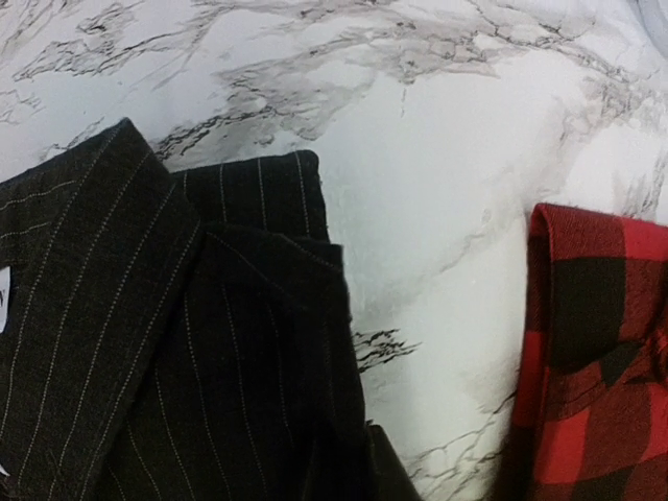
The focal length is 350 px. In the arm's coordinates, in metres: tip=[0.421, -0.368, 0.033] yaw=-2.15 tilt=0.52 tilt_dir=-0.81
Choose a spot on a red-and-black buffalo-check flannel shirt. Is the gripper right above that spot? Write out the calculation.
Red-and-black buffalo-check flannel shirt: pixel (588, 438)
Spot straight below the gripper: (343, 440)
Error right in the image ≈ 0.086 m
Error up in the image ≈ -0.012 m
Image right, in the arm's axes = (cos(yaw), sin(yaw)) = (cos(-2.15), sin(-2.15)) = (-0.547, -0.837)
Image up, in the arm's axes = (-sin(yaw), cos(yaw)) = (0.837, -0.547)
Move = error right × image right + error up × image up = 0.086 × (-0.547, -0.837) + (-0.012) × (0.837, -0.547) = (-0.057, -0.065) m
New position = tip + move = (0.421, -0.368) + (-0.057, -0.065) = (0.364, -0.433) m
Distance to move = √((-0.057)² + (-0.065)²) = 0.086 m
Lined up (within 0.02 m)? 0.086 ≥ 0.02, so no
